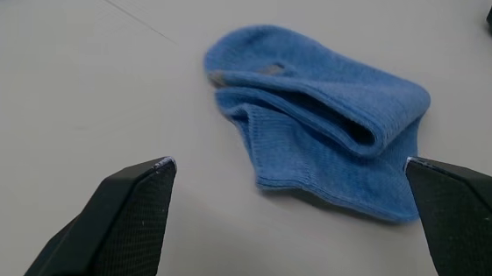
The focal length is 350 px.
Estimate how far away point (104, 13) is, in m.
0.192
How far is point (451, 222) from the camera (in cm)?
7.8
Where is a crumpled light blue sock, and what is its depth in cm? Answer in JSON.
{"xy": [320, 118], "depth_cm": 16.0}
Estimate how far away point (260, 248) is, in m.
0.123
